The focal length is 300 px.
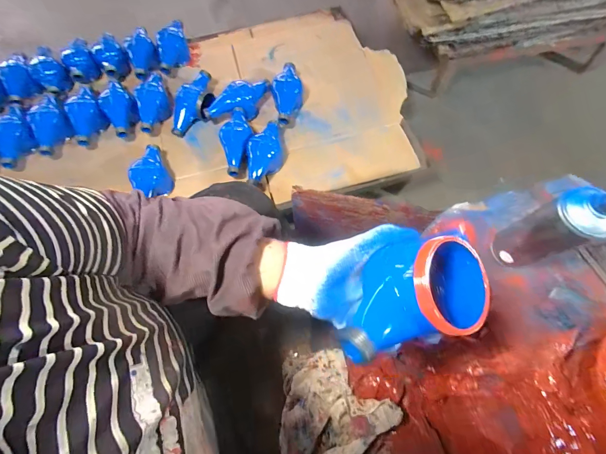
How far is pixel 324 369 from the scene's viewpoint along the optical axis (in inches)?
26.24

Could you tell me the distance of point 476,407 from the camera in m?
0.461

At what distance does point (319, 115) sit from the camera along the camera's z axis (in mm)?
841

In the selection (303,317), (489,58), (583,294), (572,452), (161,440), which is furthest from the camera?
(489,58)

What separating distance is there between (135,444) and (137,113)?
878 millimetres

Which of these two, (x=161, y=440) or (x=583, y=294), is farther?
(x=583, y=294)

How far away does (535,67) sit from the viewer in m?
1.025

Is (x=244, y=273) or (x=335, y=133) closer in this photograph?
(x=244, y=273)

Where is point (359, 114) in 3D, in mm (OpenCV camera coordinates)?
(155, -307, 829)

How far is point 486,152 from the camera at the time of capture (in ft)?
3.565

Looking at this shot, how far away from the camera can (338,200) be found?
0.605 m

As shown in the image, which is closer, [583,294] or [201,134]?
[583,294]

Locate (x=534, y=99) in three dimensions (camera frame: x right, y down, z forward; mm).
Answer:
(820, -452, 1077)

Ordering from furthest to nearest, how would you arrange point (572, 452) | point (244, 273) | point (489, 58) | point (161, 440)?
1. point (489, 58)
2. point (572, 452)
3. point (244, 273)
4. point (161, 440)

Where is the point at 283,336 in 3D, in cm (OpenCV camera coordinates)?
(-4.7, 27.0, 75.1)

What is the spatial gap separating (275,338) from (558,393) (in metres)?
0.548

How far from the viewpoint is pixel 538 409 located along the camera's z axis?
36.2cm

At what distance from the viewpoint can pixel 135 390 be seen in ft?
0.731

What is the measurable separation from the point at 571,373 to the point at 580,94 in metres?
1.083

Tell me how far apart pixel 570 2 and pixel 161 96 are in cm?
110.2

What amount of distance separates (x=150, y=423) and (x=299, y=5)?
191.3 cm

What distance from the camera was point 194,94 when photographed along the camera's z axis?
0.814 m

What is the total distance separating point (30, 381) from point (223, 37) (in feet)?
3.526
